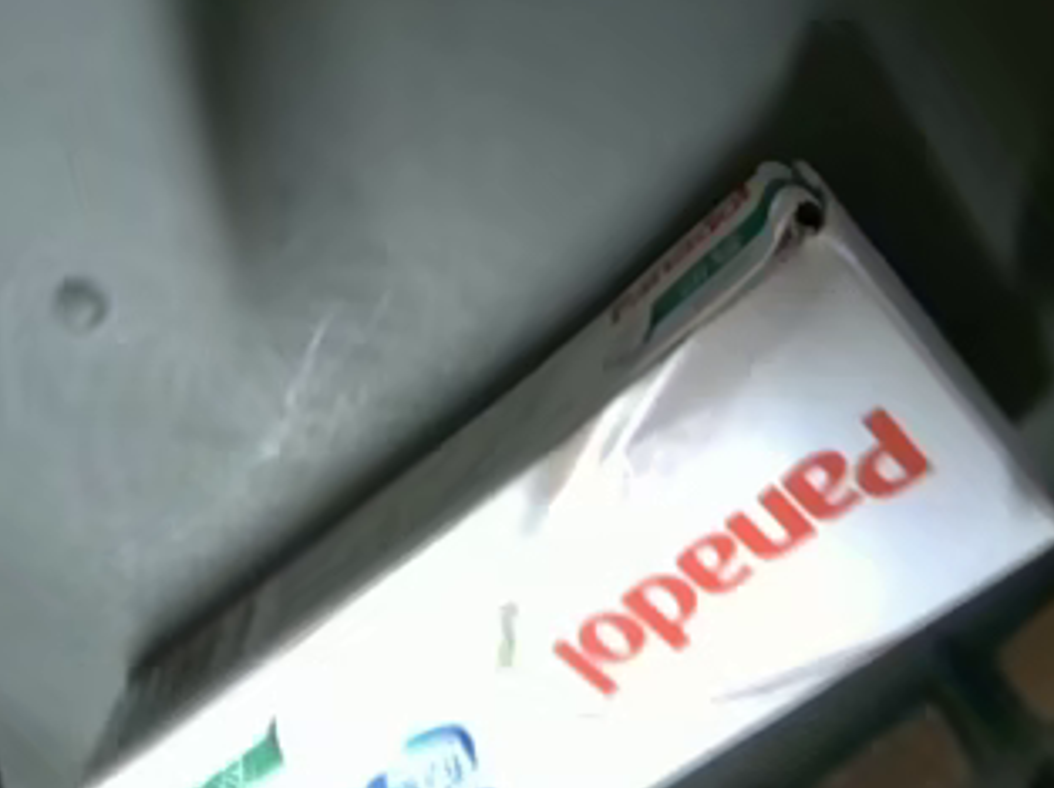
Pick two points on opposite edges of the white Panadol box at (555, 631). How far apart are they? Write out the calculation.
Actual size ≈ 5.2 cm
Edges: (422, 459), (669, 779)
Size in the image = √((669 - 422)² + (779 - 459)²) = 404 px
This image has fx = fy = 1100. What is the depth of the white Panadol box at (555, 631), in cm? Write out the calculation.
Depth = focal length · actual size / size in the image = 1100 · 5.2 / 404 = 14.2 cm
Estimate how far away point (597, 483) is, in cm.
12.3
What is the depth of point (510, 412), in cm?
13.5
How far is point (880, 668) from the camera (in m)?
0.155
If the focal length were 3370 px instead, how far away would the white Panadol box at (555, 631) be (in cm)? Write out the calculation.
Depth = focal length · actual size / size in the image = 3370 · 5.2 / 404 = 43.4 cm
